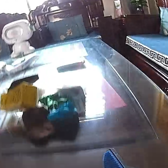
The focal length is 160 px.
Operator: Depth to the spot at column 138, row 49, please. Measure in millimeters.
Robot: 1375
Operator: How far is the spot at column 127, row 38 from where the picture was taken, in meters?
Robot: 1.606
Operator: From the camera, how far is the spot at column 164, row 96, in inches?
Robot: 14.3
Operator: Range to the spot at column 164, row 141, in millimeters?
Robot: 237
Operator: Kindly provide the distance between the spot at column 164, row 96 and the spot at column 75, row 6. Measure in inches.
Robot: 85.7
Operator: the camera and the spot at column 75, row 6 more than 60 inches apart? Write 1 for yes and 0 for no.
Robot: 1
